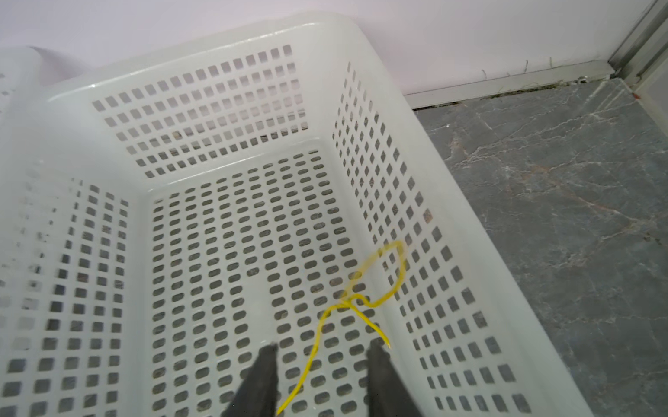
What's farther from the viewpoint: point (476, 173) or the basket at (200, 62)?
Point (476, 173).
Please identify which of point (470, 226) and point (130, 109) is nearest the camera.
Point (470, 226).
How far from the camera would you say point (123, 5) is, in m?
0.228 m.
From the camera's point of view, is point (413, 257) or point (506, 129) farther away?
Point (506, 129).
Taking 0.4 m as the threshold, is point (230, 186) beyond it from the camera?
No.
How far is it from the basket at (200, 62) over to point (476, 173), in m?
0.253 m.
